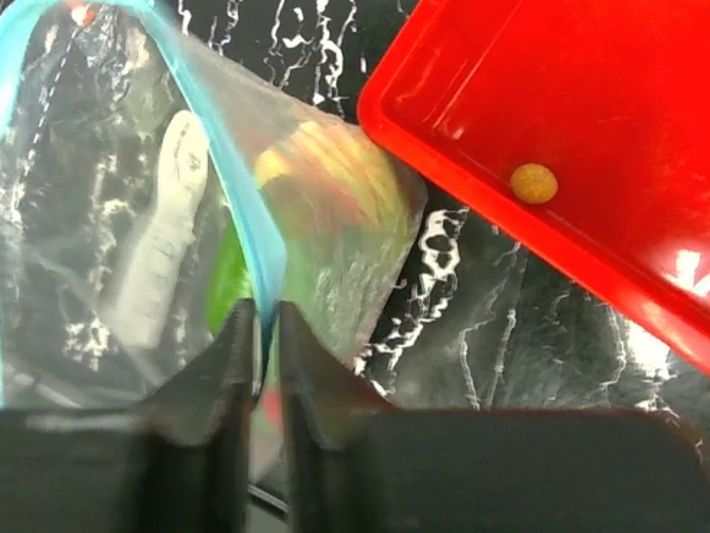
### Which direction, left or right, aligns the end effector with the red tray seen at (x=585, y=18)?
The side of the gripper that the red tray seen at (x=585, y=18) is on is the right.

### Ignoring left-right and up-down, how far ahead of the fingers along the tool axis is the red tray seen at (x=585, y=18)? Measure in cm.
Only counting the approach direction, the red tray seen at (x=585, y=18) is forward of the fingertip plane by 21.6 centimetres.

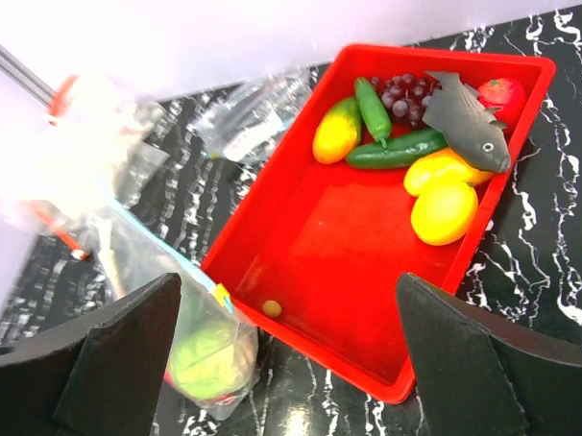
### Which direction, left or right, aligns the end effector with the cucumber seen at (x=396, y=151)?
The side of the gripper that the cucumber seen at (x=396, y=151) is on is the right.

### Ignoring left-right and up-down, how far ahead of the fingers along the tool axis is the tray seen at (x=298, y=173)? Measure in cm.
Only counting the approach direction, the tray seen at (x=298, y=173) is forward of the fingertip plane by 35.6 centimetres.

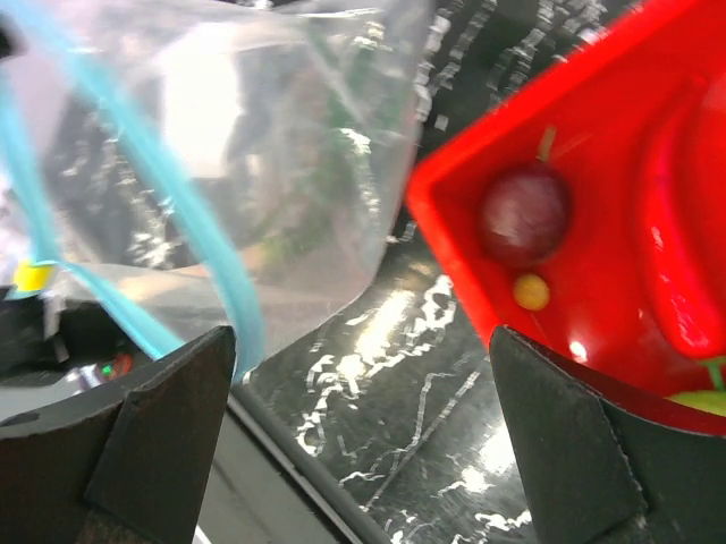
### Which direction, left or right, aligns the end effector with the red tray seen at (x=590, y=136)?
The side of the gripper that the red tray seen at (x=590, y=136) is on is the right.

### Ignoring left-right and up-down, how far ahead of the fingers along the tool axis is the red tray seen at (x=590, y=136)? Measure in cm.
Only counting the approach direction, the red tray seen at (x=590, y=136) is forward of the fingertip plane by 16.6 centimetres.

